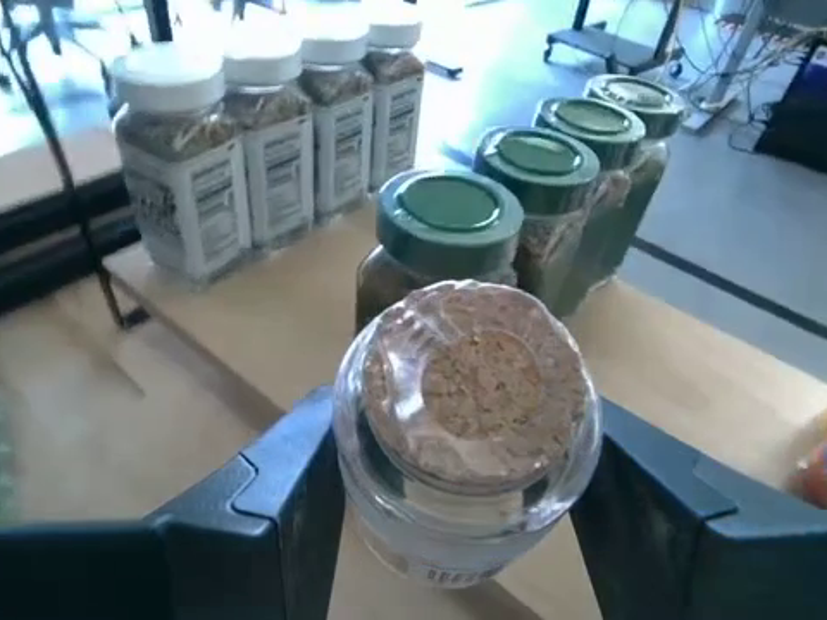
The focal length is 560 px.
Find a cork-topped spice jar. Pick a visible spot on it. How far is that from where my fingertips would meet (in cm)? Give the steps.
Where the fingertips would meet: at (453, 406), depth ≈ 10.9 cm
Cork-topped spice jar: at (467, 414), depth ≈ 7.0 cm
Forward = object depth − fingertip depth = 7.0 − 10.9 = -3.9 cm
Right of the fingertips ≈ -0.2 cm
Down from the fingertips ≈ -0.6 cm
Straight-line distance = √(forward² + right² + down²) = √((-3.9)² + (-0.2)² + (-0.6)²) = 4.0 cm
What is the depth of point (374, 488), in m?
0.071
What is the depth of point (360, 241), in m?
0.328
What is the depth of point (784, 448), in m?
0.246
